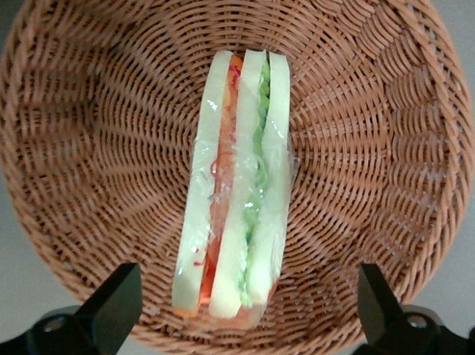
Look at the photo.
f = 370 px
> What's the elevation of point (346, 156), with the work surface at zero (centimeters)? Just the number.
1.8
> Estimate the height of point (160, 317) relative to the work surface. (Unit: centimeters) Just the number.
4.2
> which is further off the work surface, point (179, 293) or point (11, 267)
point (179, 293)
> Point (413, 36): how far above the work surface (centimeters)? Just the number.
5.8
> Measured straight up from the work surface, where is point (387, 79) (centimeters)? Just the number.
1.8
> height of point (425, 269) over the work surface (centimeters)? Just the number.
5.9
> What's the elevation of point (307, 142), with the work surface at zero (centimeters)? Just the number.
1.7
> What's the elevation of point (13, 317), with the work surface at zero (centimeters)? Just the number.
0.0
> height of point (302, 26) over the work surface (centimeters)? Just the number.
1.6
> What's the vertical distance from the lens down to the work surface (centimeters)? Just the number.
27.2
